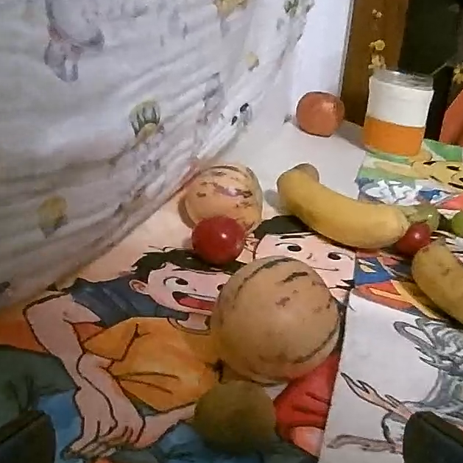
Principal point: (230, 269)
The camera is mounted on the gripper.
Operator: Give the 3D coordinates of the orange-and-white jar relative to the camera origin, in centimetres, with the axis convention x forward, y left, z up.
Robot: 62.2, -20.5, 20.6
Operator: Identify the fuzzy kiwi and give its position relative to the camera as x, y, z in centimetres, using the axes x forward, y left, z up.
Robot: 18.4, -0.3, -4.4
